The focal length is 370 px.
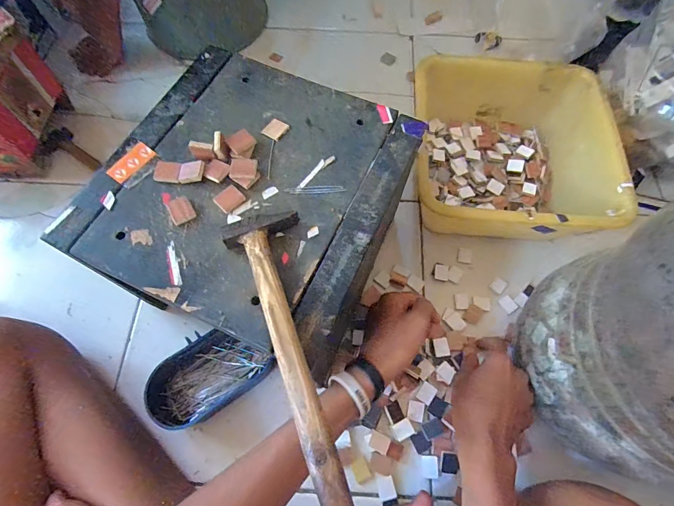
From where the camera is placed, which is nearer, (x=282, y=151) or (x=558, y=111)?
(x=282, y=151)

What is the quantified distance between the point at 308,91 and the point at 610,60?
1.685ft

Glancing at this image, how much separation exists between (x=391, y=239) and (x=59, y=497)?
480 mm

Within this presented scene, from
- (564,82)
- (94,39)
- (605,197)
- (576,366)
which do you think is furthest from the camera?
(94,39)

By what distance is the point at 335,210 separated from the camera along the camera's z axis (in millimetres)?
342

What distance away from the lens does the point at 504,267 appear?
0.536m

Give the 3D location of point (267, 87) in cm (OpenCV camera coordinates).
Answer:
(-7.7, -18.3, 40.5)

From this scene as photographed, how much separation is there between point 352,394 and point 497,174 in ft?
1.354

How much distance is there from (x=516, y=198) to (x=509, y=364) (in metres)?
0.284

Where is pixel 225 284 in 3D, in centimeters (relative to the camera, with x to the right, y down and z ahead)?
(-9.5, 2.7, 31.3)

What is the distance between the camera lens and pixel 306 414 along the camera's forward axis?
0.840 ft

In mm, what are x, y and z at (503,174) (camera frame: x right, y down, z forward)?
(257, -121, 565)

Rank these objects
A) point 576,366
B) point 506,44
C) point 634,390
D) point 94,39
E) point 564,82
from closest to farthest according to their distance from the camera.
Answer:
point 634,390 < point 576,366 < point 564,82 < point 94,39 < point 506,44

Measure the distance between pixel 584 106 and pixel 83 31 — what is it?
2.730ft

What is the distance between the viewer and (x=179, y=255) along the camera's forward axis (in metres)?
0.321

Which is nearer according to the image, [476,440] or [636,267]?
[636,267]

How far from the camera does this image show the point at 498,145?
1.931 ft

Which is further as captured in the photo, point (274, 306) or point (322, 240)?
point (322, 240)

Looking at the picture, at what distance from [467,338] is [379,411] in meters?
0.151

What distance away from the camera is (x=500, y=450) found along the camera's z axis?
0.350m

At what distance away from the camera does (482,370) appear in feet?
1.331

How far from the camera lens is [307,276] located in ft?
1.031

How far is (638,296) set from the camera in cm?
27.3
